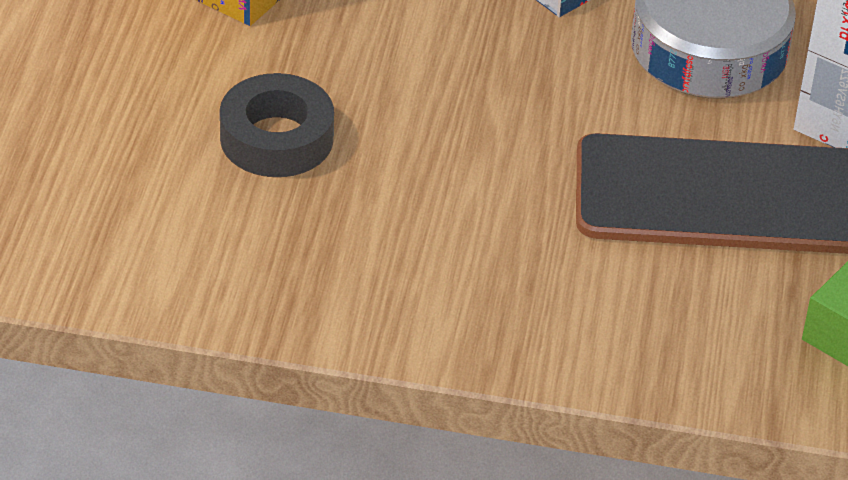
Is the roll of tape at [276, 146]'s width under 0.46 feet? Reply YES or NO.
YES.
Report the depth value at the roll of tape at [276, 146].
About 4 feet.
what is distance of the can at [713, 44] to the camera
About 5 feet.
